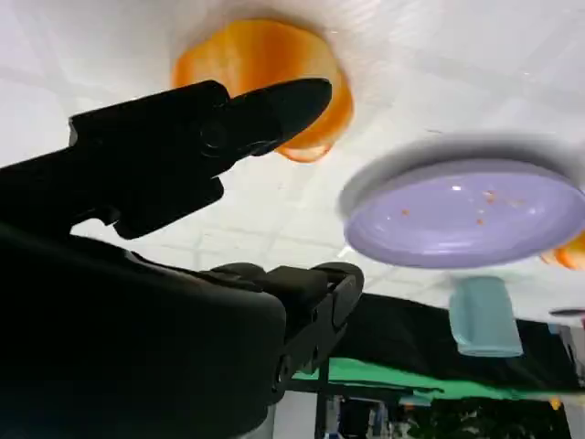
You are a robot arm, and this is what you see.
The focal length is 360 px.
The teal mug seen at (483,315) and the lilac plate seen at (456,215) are 8.6 inches apart.
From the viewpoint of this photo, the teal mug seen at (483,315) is 18.6 inches away.
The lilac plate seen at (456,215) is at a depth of 13.0 inches.
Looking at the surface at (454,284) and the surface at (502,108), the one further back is the surface at (454,284).
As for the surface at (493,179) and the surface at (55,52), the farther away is the surface at (493,179).
